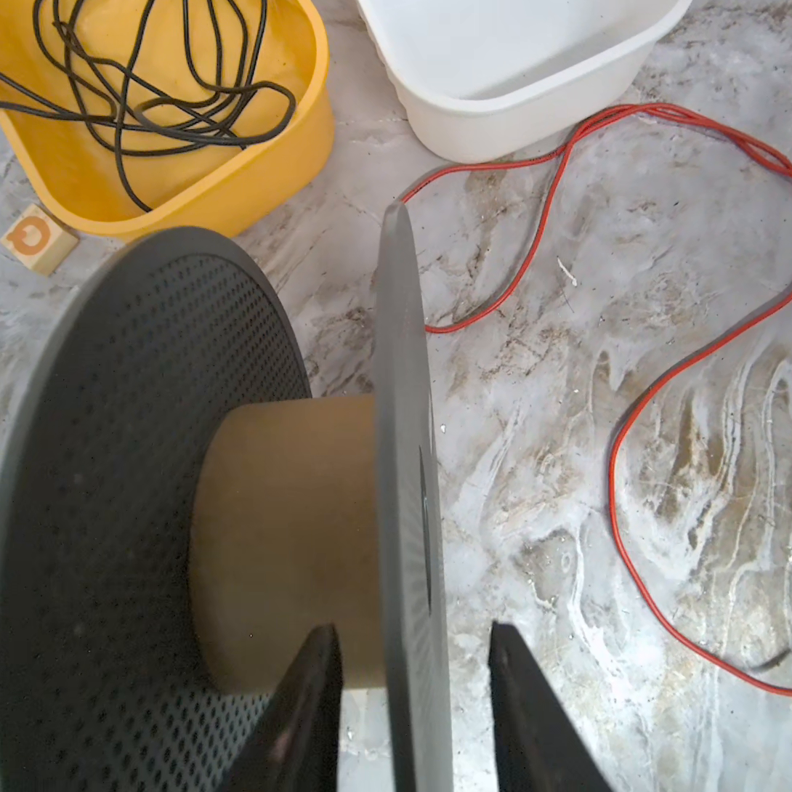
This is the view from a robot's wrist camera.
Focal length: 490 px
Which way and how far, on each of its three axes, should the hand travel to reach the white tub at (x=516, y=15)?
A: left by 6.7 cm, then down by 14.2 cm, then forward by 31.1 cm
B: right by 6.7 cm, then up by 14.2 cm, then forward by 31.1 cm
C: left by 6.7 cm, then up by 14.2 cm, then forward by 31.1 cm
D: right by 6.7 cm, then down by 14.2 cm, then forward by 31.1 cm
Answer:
B
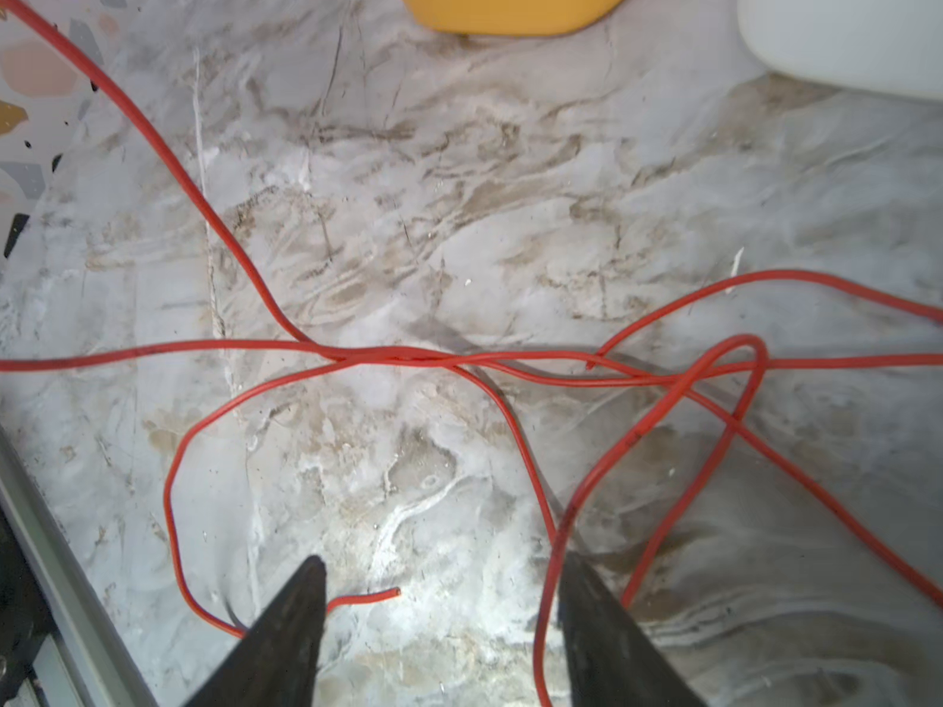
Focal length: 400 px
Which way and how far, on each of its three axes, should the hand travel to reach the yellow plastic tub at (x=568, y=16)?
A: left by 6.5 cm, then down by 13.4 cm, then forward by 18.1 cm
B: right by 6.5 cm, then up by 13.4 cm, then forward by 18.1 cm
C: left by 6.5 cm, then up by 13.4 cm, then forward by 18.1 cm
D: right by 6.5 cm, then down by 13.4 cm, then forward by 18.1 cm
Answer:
B
